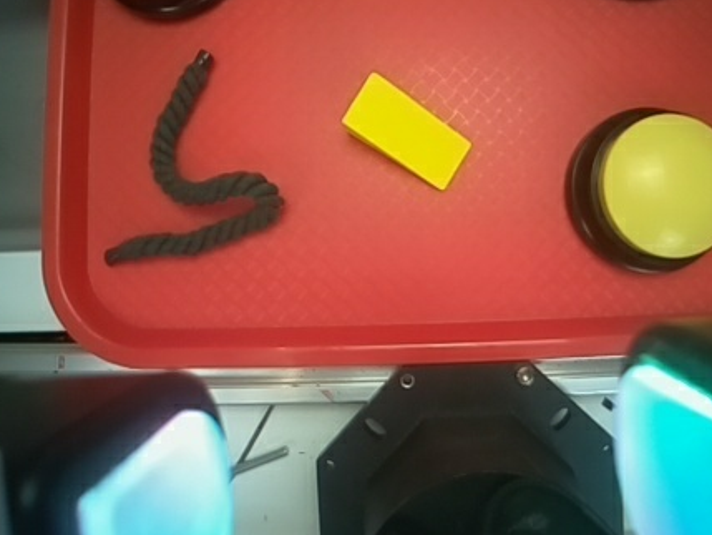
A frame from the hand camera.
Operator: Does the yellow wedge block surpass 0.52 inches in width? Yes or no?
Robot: yes
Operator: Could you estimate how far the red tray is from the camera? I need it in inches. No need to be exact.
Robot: 11
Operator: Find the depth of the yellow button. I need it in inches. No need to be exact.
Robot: 10
